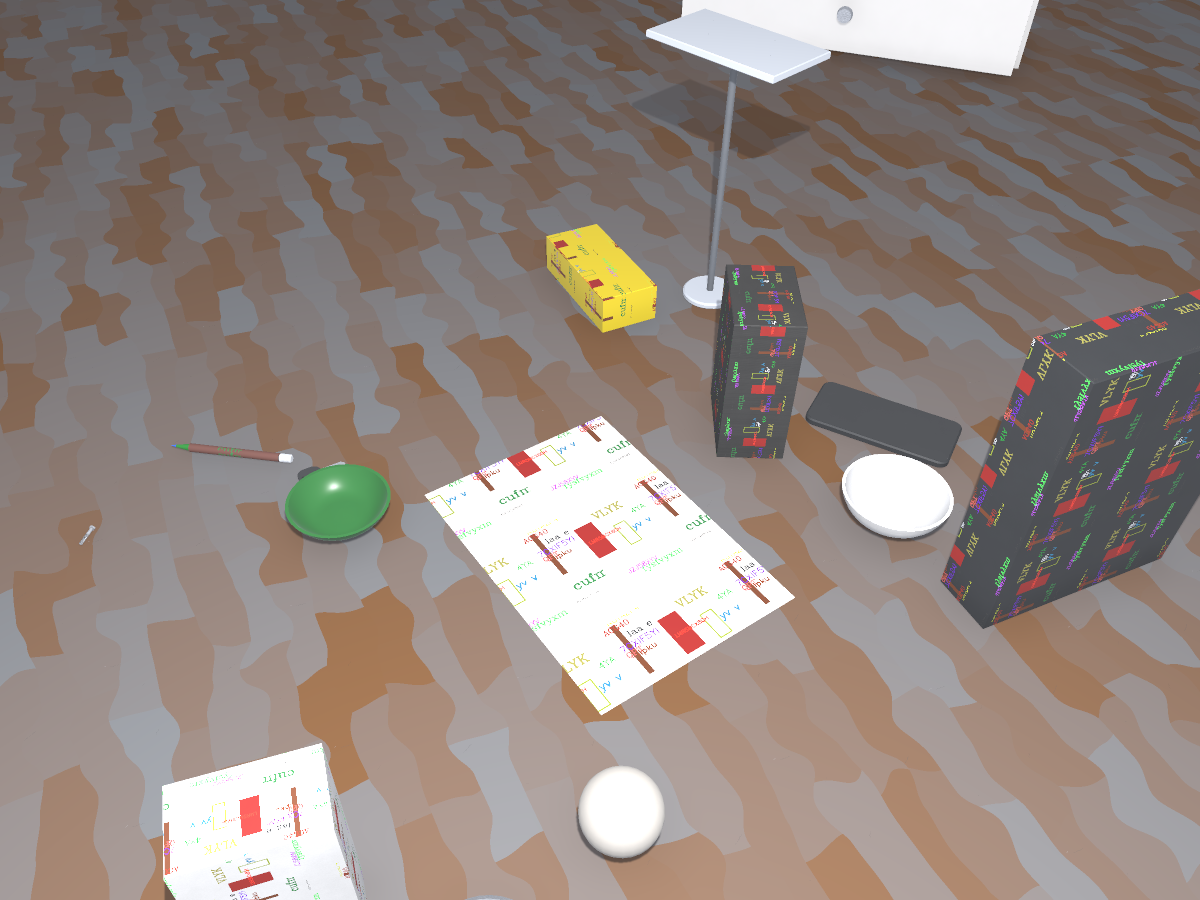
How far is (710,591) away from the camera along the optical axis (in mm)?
883

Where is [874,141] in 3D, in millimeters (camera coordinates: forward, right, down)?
(1551, 428, -481)

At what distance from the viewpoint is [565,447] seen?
1.018 m

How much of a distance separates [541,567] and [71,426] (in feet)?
1.728

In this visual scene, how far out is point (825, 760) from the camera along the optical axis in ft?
2.502

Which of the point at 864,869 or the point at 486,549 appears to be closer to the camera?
the point at 864,869

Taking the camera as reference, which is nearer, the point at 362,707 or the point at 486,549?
the point at 362,707

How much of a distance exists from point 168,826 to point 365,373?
2.065ft

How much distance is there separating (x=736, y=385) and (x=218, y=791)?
0.578m

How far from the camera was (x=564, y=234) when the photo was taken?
1.238 m

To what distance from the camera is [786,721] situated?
0.787 m

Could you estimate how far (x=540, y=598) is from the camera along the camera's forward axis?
0.873 m

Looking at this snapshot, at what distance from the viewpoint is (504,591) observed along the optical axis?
0.878 meters

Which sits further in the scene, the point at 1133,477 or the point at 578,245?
the point at 578,245

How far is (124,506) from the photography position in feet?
3.105

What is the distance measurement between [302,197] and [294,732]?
86.0 cm

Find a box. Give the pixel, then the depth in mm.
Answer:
[757, 360], 927 mm

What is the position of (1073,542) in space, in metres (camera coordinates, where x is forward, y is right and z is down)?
(0.820, 0.390, 0.076)

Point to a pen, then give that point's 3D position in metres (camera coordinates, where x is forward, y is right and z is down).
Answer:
[236,452], at (0.993, -0.363, 0.003)
